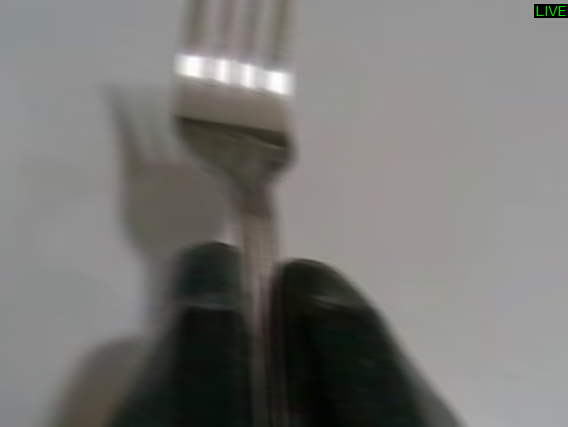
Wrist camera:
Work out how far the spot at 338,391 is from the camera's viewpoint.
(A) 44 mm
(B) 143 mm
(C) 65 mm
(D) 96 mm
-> (C)
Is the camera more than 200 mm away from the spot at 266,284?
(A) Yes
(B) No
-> (B)
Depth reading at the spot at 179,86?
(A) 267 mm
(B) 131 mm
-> (B)
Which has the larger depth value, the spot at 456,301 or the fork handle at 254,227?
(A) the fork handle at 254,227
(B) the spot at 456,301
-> (B)
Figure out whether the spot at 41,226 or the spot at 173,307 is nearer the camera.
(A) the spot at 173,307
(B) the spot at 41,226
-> (A)
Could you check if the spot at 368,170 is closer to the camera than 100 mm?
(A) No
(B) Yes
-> (A)
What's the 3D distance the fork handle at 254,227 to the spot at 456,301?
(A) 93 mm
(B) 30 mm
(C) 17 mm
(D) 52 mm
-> (D)
